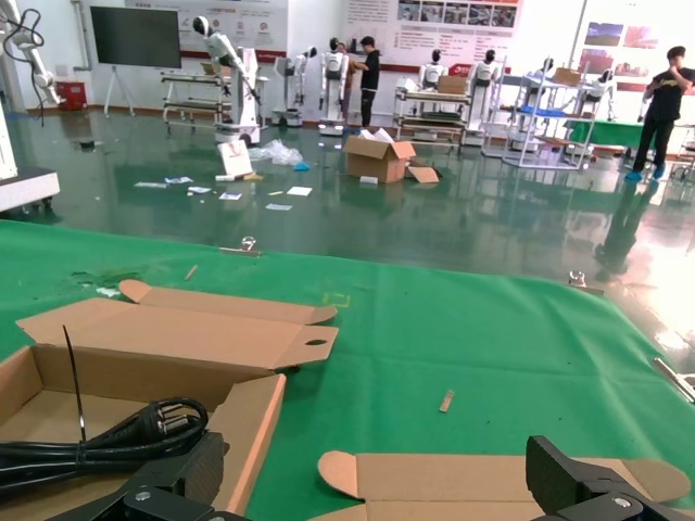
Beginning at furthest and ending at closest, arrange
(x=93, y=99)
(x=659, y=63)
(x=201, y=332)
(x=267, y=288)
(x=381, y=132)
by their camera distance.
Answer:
1. (x=93, y=99)
2. (x=659, y=63)
3. (x=381, y=132)
4. (x=267, y=288)
5. (x=201, y=332)

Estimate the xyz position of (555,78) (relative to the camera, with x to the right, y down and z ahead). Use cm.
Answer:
(223.0, -200.5, 457.2)

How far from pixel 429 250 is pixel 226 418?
8.313 ft

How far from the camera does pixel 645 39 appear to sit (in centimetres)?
483.7

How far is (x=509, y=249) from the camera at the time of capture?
2902 mm

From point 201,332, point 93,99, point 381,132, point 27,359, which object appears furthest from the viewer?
point 93,99

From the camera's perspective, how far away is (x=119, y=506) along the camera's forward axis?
0.337 ft

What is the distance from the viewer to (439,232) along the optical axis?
3.074 metres

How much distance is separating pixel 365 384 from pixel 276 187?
3.468m

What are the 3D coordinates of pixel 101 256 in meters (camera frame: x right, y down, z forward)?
(-0.407, -0.011, 0.693)

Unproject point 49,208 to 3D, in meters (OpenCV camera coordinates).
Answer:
(-2.069, -0.375, 2.899)

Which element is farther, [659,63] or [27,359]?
[659,63]

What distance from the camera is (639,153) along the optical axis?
464.7cm

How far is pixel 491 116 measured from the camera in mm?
5284

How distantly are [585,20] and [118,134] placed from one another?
5.638m

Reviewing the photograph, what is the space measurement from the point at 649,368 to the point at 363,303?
0.368 m

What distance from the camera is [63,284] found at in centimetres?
59.9

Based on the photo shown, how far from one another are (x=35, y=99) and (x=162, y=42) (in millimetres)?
1690

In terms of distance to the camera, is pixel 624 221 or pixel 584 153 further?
pixel 584 153

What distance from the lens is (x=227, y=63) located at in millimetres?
4480

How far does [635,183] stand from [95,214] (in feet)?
16.878

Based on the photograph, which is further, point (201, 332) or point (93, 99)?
point (93, 99)

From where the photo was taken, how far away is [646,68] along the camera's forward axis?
4.896m
